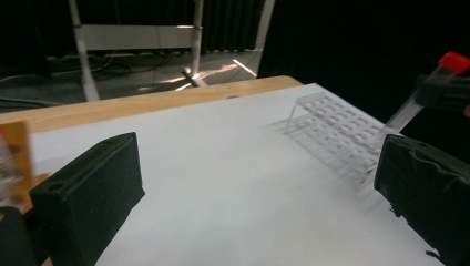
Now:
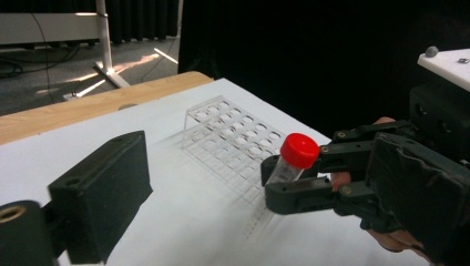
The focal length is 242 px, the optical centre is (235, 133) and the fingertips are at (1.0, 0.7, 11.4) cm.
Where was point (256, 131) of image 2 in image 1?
[358, 123]
